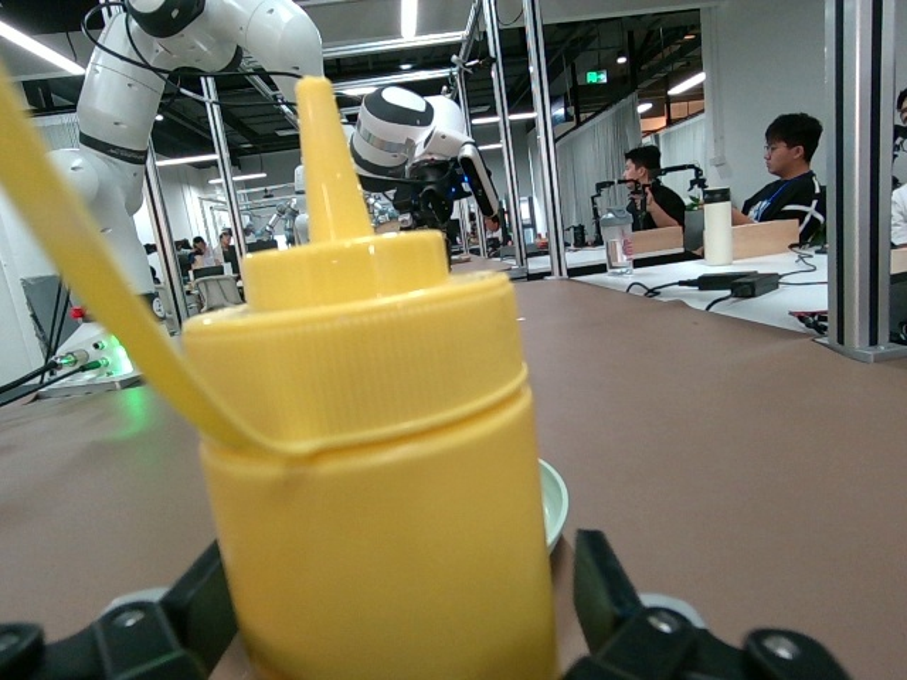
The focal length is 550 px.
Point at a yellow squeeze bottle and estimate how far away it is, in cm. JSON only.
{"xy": [369, 468], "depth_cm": 9.2}
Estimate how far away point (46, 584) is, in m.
0.334
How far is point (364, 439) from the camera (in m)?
0.092
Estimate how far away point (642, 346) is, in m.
0.717
